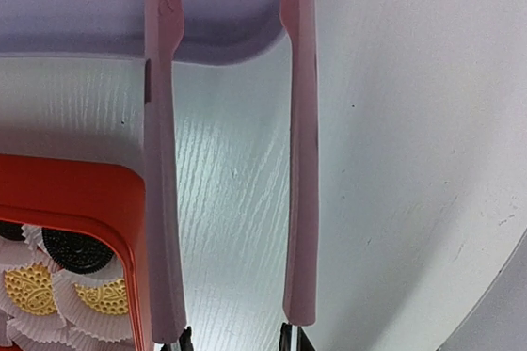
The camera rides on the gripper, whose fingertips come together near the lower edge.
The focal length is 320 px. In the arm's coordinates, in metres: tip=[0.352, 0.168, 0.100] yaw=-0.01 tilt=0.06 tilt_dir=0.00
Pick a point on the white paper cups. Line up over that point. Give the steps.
White paper cups: pixel (47, 332)
Where the gripper would land: (222, 189)
Gap right in the image ≈ -0.139 m
Gap up in the image ≈ -0.103 m
Image right, in the arm's axes = (cos(yaw), sin(yaw)) = (cos(-0.01), sin(-0.01)) = (1.000, -0.010)
Image up, in the arm's axes = (-sin(yaw), cos(yaw)) = (0.010, 1.000)
Move = gap right × image right + gap up × image up = -0.139 × (1.000, -0.010) + (-0.103) × (0.010, 1.000) = (-0.140, -0.102) m
Goal = tip + move = (0.352, 0.168) + (-0.140, -0.102) = (0.212, 0.066) m
Distance to move = √((-0.140)² + (-0.102)²) = 0.173 m
Lined up already (within 0.02 m)? 0.173 ≥ 0.02, so no
